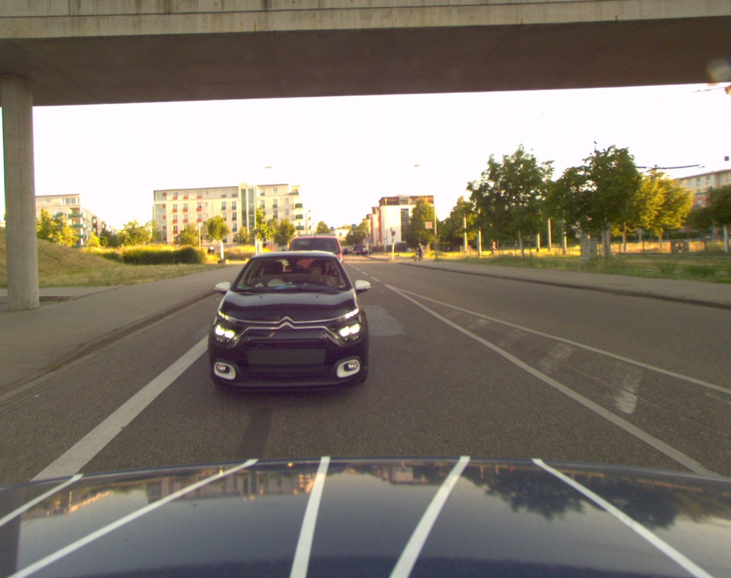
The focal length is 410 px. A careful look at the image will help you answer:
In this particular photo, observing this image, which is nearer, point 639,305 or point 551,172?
point 639,305

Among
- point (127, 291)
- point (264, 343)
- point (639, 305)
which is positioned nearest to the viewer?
point (264, 343)

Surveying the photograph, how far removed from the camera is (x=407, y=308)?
10.6m

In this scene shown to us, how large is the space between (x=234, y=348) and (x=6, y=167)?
29.7 ft

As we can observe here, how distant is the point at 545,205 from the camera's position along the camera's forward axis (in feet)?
74.0

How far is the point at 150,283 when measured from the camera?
1601 cm

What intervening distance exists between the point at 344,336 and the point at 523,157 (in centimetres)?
2922

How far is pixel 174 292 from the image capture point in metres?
13.3

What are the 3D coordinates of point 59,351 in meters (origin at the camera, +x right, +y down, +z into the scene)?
(-4.70, 0.95, 6.00)

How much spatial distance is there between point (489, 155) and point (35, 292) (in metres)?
27.2

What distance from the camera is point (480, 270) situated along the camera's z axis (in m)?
23.4

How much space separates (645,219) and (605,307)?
42371 mm

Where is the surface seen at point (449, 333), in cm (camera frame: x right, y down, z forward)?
(148, 78, 780)

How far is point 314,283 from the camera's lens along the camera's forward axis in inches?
224

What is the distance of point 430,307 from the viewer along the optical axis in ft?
35.6

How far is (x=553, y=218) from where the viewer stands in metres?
25.9

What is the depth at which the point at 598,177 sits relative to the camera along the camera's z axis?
810 inches

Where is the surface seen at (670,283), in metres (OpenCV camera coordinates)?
(10.20, -0.29, 15.07)

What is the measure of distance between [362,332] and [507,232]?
27817 millimetres

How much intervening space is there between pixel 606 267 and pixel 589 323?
1403 cm

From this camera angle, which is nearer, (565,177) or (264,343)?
(264,343)

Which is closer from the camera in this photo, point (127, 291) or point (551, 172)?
point (127, 291)

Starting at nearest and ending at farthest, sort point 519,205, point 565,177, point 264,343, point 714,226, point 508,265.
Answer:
point 264,343 < point 565,177 < point 508,265 < point 519,205 < point 714,226
